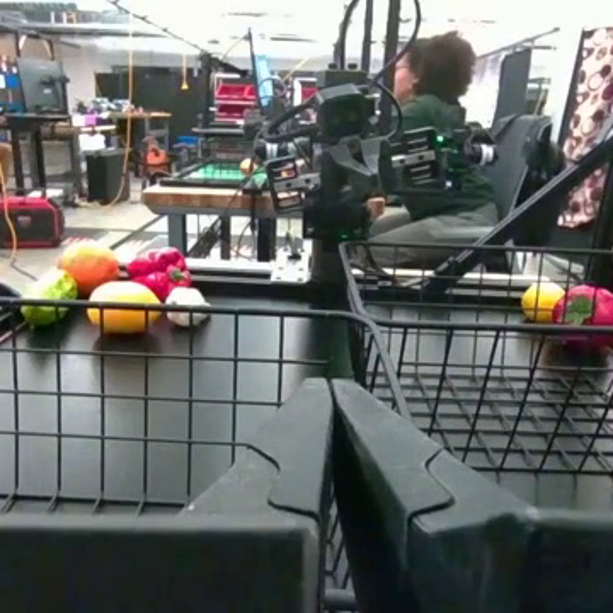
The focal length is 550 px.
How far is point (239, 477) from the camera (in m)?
0.07
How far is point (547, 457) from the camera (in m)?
0.42
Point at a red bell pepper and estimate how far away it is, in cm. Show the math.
Position in the image: (154, 261)
Edges: (128, 268), (183, 256)
Size in pixels = √((183 - 128)² + (268 - 256)²) = 56 px
Real size ≈ 7.7 cm
Distance from the camera = focal length · real size / size in pixels = 550 · 7.7 / 56 = 75.6 cm
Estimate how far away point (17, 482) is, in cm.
36.7
